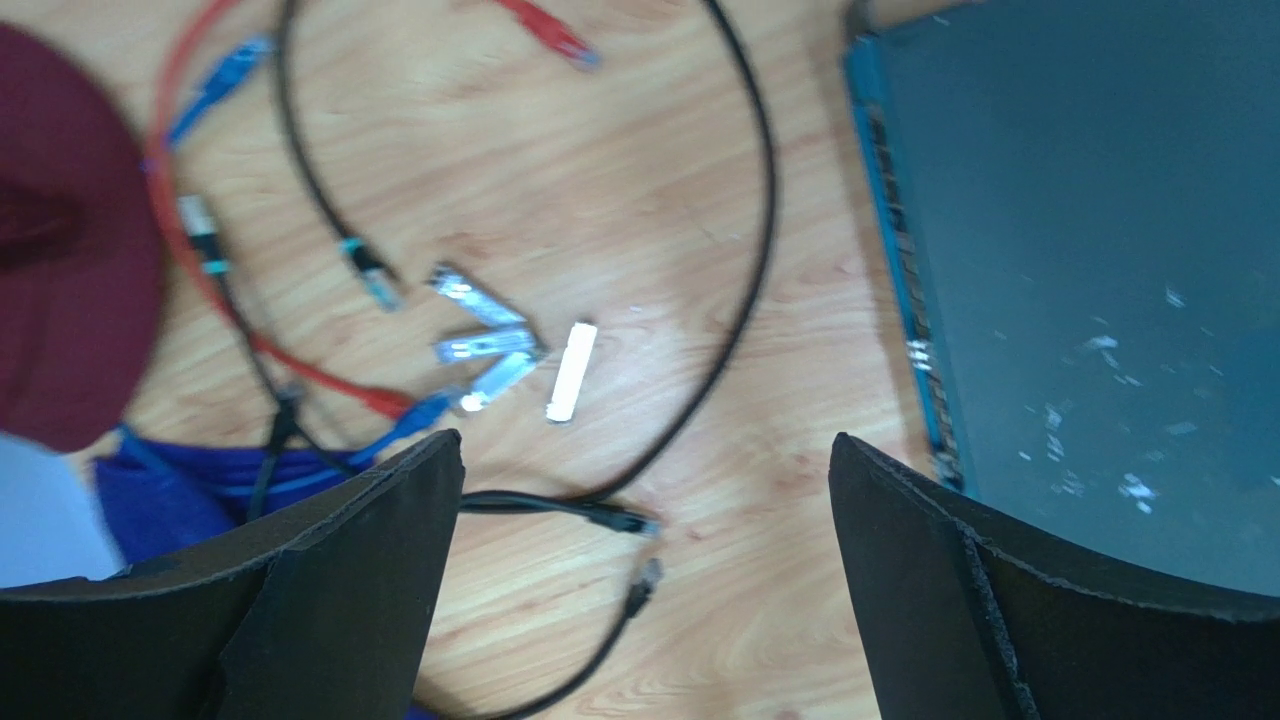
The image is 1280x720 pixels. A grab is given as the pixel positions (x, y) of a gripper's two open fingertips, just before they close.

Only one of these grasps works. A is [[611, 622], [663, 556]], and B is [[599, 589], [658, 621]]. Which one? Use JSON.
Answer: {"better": "B", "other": "finger_hits_object"}

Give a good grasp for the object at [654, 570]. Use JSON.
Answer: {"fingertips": [[607, 592], [651, 616]]}

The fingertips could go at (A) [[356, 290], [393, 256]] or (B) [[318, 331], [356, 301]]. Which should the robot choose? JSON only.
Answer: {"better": "A", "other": "misses"}

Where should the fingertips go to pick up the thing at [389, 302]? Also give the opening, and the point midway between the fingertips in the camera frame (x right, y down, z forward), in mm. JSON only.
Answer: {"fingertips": [[350, 293], [398, 252]], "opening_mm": 37, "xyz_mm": [-151, -51, 356]}

